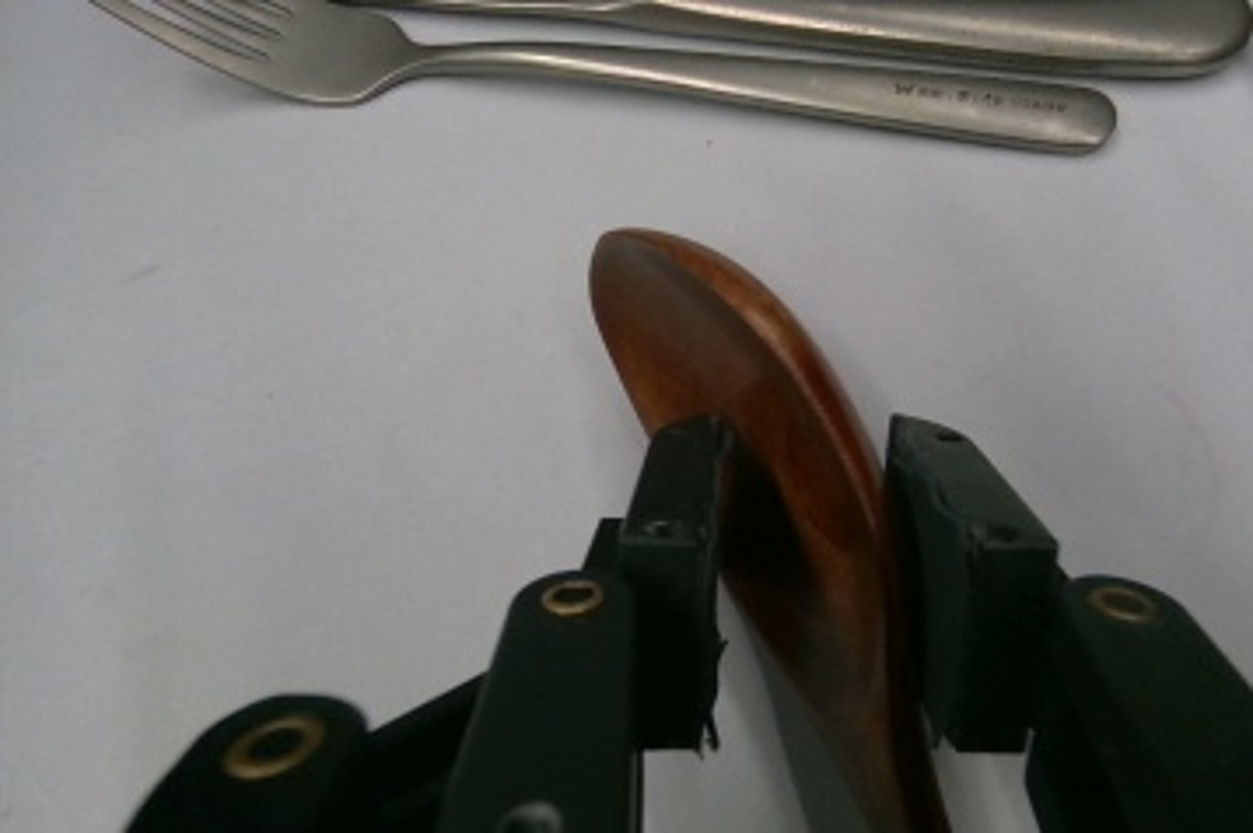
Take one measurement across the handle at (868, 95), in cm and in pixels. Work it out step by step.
Actual span ≈ 11.7 cm
Edges: (470, 45), (1112, 126)
Apparent span = sqrt((1112 - 470)^2 + (126 - 45)^2) = 647 px
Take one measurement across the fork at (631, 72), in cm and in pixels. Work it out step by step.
Actual span ≈ 17.3 cm
Edges: (160, 41), (1110, 104)
Apparent span = sqrt((1110 - 160)^2 + (104 - 41)^2) = 952 px
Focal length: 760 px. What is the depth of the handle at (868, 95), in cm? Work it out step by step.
Depth = focal length * actual span / apparent span = 760 * 11.7 / 647 = 13.7 cm
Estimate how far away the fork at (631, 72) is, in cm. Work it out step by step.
Depth = focal length * actual span / apparent span = 760 * 17.3 / 952 = 13.8 cm
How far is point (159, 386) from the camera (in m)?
0.13
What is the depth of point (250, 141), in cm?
14.3
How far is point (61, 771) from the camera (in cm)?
10.7
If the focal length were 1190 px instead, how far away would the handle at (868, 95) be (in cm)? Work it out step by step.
Depth = focal length * actual span / apparent span = 1190 * 11.7 / 647 = 21.5 cm
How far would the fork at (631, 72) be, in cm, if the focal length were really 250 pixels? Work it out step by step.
Depth = focal length * actual span / apparent span = 250 * 17.3 / 952 = 4.5 cm
